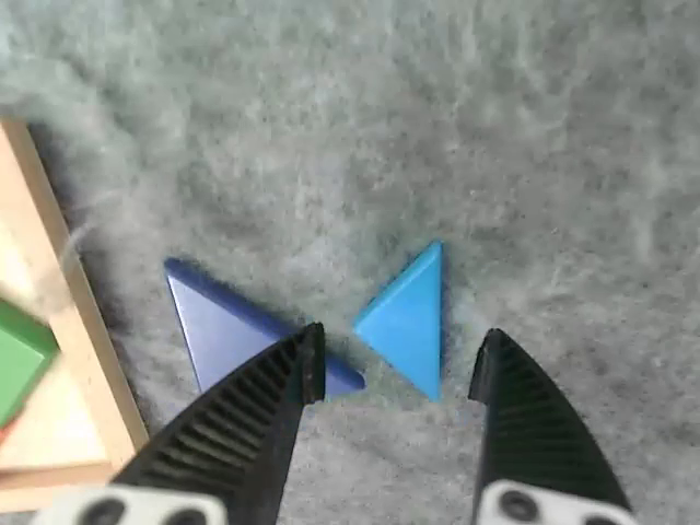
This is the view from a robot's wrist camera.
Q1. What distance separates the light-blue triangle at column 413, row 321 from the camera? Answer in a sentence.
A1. The light-blue triangle at column 413, row 321 sits about 13.9 cm away.

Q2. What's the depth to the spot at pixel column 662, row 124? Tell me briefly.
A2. 12.4 cm, roughly.

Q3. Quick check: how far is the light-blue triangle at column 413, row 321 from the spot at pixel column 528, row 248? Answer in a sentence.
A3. It's about 3.7 cm.

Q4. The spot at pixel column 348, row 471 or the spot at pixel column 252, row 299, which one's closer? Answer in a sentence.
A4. It looks like the spot at pixel column 252, row 299 is nearer.

